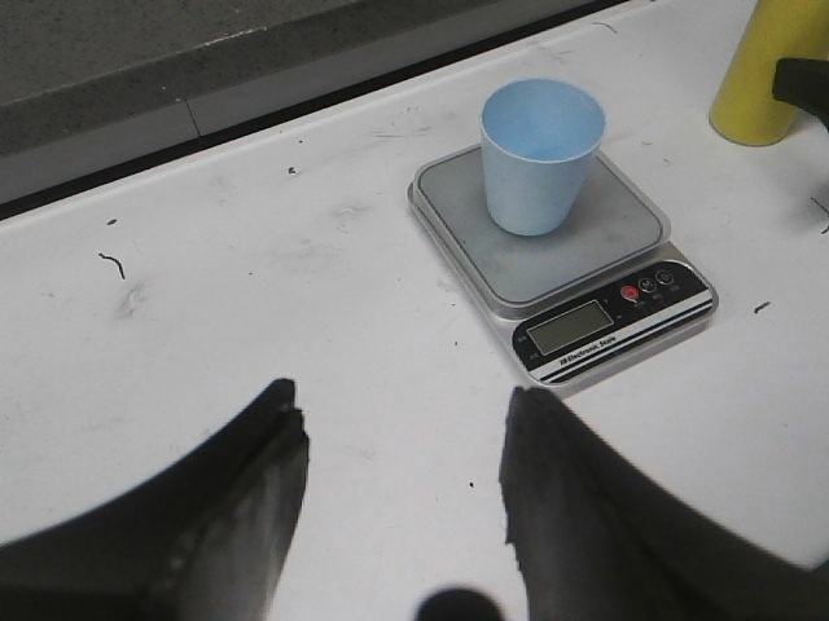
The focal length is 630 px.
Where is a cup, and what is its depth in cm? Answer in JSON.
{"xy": [542, 126], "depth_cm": 42.5}
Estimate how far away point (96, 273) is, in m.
0.480
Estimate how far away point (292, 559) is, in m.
0.357
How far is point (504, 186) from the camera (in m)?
0.399
